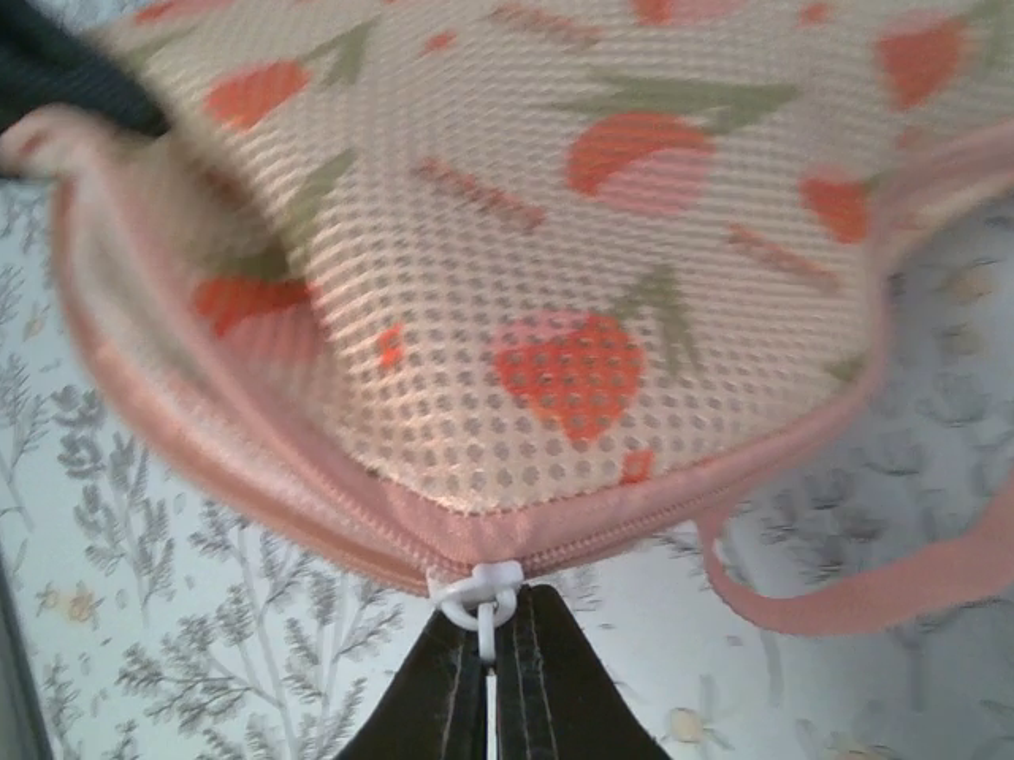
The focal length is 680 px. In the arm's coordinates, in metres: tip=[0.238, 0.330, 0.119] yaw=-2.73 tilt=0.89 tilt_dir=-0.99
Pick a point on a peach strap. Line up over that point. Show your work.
Peach strap: at (960, 570)
Spot straight below the gripper: (592, 662)
Offset right in the picture ≈ 0.097 m
Offset up in the picture ≈ 0.021 m
Picture right, in the arm's axes = (cos(yaw), sin(yaw)) = (cos(-2.73), sin(-2.73)) = (-0.916, -0.400)
Picture up, in the arm's axes = (-sin(yaw), cos(yaw)) = (0.400, -0.916)
Move = offset right * picture right + offset up * picture up = 0.097 * (-0.916, -0.400) + 0.021 * (0.400, -0.916) = (-0.080, -0.058) m
Target = tip + move = (0.238, 0.330) + (-0.080, -0.058) = (0.158, 0.272) m
Distance to move = sqrt((-0.080)^2 + (-0.058)^2) = 0.099 m
Lined up before moving (within 0.02 m)? 0.099 >= 0.02, so no
